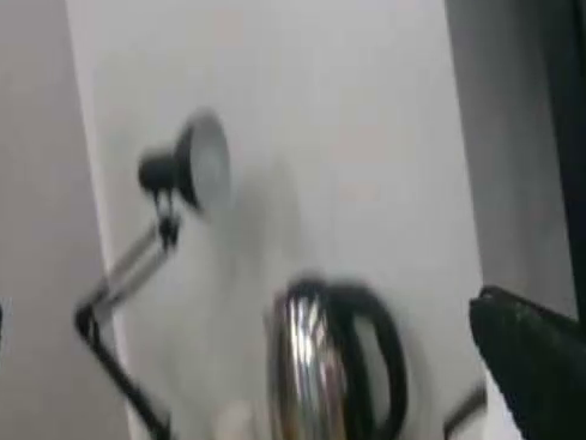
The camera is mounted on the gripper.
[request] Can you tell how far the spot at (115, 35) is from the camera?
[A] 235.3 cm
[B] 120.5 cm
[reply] [B] 120.5 cm
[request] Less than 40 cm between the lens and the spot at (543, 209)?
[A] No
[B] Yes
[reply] [A] No
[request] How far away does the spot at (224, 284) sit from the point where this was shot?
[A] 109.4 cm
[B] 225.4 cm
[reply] [A] 109.4 cm
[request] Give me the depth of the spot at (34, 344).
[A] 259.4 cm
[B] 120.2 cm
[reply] [B] 120.2 cm
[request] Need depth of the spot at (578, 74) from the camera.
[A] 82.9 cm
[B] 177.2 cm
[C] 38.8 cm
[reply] [A] 82.9 cm
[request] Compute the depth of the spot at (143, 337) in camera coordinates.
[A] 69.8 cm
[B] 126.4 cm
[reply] [B] 126.4 cm
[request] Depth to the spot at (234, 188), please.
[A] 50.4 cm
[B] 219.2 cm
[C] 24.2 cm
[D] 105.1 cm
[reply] [D] 105.1 cm
